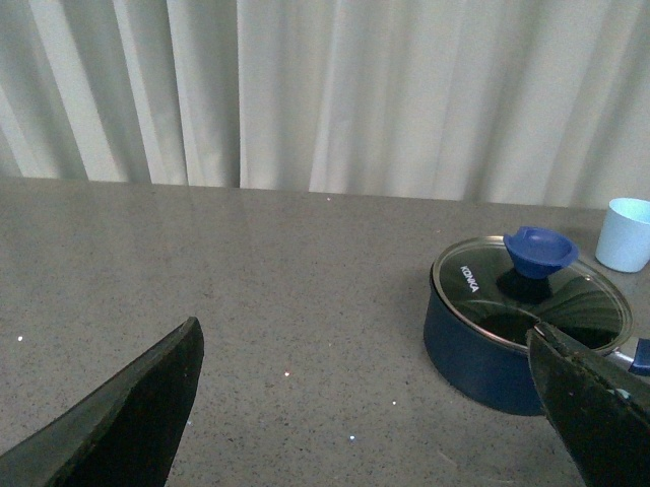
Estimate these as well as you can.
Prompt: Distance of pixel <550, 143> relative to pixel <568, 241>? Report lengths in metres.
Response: Approximately 0.377 m

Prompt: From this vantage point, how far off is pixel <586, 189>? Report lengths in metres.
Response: Approximately 0.723 m

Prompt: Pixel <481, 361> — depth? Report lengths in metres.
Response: Approximately 0.337 m

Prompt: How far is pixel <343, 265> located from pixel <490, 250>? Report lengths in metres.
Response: Approximately 0.195 m

